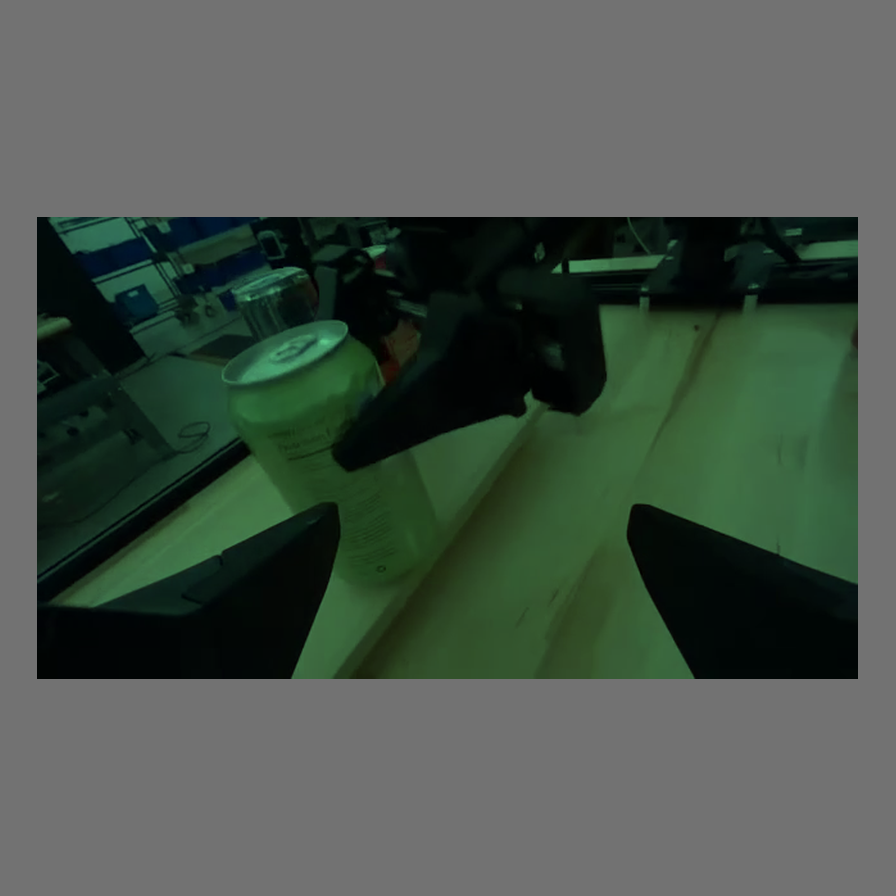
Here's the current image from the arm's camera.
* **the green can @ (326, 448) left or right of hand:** Left.
